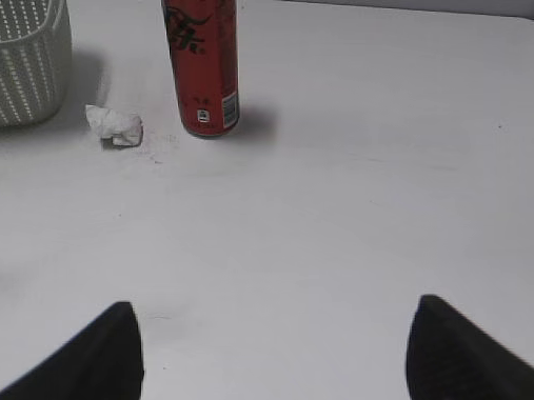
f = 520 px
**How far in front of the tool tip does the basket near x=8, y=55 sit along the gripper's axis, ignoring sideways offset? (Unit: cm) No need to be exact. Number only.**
34

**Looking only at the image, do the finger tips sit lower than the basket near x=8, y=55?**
yes

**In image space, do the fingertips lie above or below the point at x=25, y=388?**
above

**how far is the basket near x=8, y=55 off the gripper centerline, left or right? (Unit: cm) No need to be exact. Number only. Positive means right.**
-21

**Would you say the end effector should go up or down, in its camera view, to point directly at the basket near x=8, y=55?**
up

